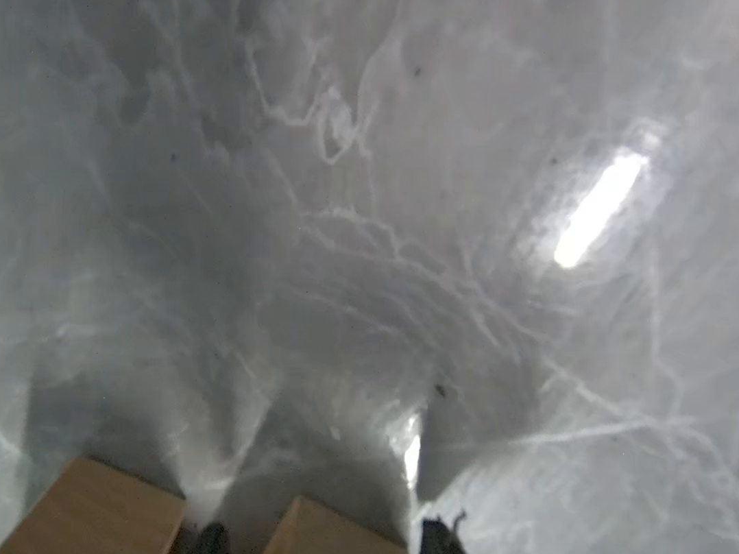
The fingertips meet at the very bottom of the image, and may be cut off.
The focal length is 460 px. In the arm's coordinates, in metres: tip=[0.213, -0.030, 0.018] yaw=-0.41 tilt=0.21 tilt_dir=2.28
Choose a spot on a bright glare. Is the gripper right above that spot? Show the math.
Bright glare: at (607, 195)
Spot straight below the gripper: (312, 549)
Gap right in the image ≈ 0.046 m
Gap up in the image ≈ 0.068 m
Image right, in the arm's axes = (cos(yaw), sin(yaw)) = (cos(-0.41), sin(-0.41)) = (0.917, -0.399)
Image up, in the arm's axes = (-sin(yaw), cos(yaw)) = (0.399, 0.917)
Move = gap right · image right + gap up · image up = 0.046 · (0.917, -0.399) + 0.068 · (0.399, 0.917) = (0.069, 0.044) m
Target = tip + move = (0.213, -0.030) + (0.069, 0.044) = (0.282, 0.014) m
Distance to move = √(0.069² + 0.044²) = 0.082 m
Lined up (within 0.02 m)? 0.082 ≥ 0.02, so no
